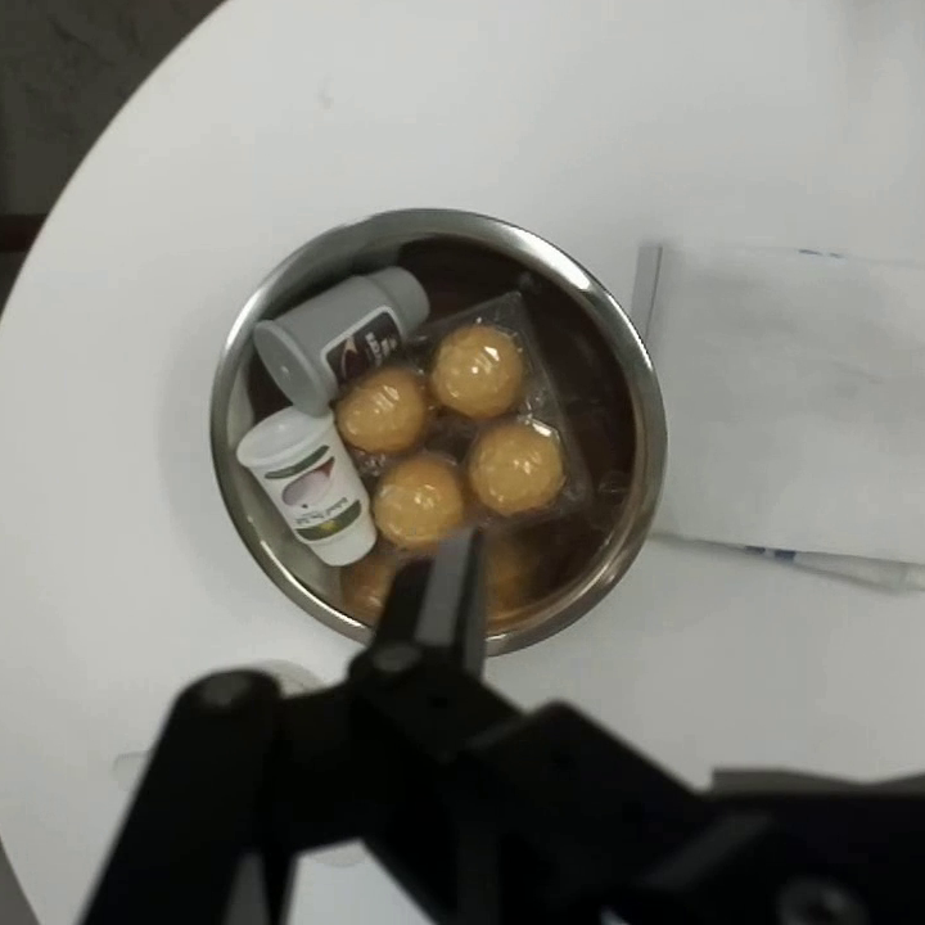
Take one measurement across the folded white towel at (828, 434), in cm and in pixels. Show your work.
Actual size ≈ 14.9 cm
Endpoints: (811, 566), (852, 259)
Apparent size = √((852 - 811)² + (566 - 259)²) = 310 px
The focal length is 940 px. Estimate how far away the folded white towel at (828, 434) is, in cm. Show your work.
Depth = focal length × actual size / apparent size = 940 × 14.9 / 310 = 45.2 cm
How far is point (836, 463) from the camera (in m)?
0.44
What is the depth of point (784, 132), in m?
0.43
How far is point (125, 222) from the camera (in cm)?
49.4
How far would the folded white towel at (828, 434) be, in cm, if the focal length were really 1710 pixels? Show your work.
Depth = focal length × actual size / apparent size = 1710 × 14.9 / 310 = 82.2 cm
